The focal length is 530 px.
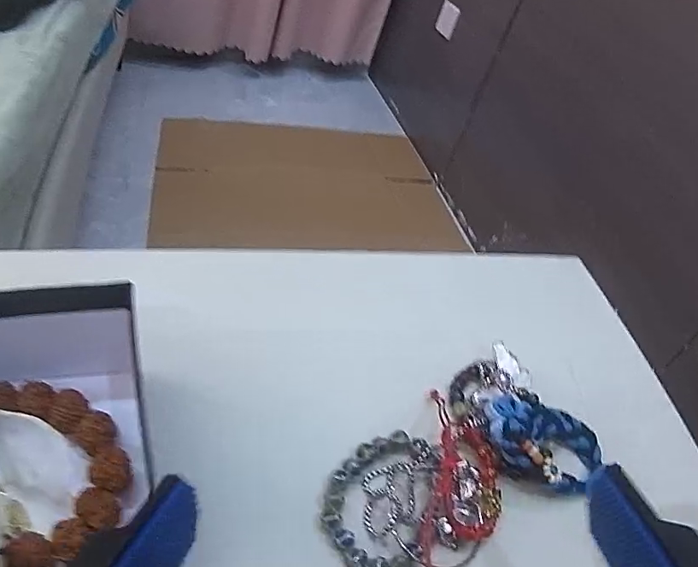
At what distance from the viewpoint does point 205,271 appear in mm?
295

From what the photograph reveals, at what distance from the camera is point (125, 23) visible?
1230mm

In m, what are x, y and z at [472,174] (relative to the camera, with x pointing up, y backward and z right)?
(0.253, -1.166, 0.278)

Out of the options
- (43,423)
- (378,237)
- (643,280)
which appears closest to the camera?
(43,423)

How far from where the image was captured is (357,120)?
1475 millimetres

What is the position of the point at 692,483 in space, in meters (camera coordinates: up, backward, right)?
(-0.121, -0.256, 0.211)

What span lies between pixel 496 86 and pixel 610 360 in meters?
0.90

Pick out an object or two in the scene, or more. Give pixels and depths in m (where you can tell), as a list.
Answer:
- white desk (267, 324): 0.278 m
- open black box (15, 306): 0.182 m
- thick blue braided cord (532, 435)
- red cord (447, 486)
- grey bead bracelet (344, 511)

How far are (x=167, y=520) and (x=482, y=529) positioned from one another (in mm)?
169

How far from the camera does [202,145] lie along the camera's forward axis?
47.53 inches

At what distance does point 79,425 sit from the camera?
0.19 metres

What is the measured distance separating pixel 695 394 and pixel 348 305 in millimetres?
585

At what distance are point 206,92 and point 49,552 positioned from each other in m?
1.45

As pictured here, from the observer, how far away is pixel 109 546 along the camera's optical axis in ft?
0.26

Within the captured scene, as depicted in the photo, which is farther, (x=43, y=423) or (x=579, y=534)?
(x=579, y=534)

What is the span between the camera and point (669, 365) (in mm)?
654

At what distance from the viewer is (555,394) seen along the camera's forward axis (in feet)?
0.94

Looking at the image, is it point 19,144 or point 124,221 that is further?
point 124,221
